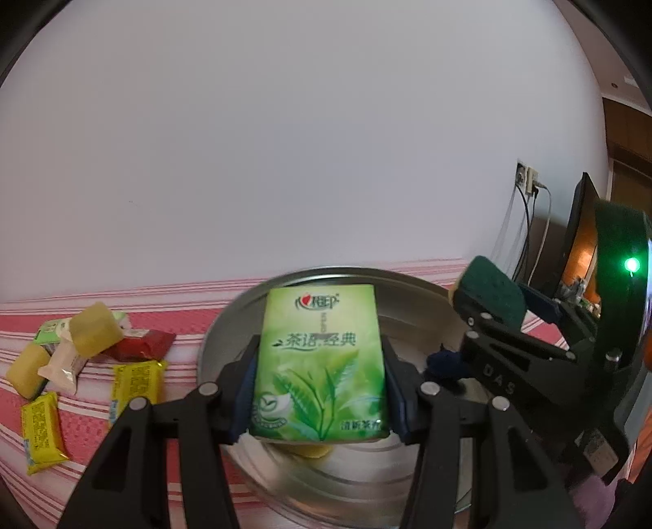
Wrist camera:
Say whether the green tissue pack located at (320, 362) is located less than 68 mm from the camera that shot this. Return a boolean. false
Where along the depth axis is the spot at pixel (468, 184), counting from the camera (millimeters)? It's roughly 474 mm from the lens.
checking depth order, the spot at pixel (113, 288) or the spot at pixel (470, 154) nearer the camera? The spot at pixel (113, 288) is nearer.
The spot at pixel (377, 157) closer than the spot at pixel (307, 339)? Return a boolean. false
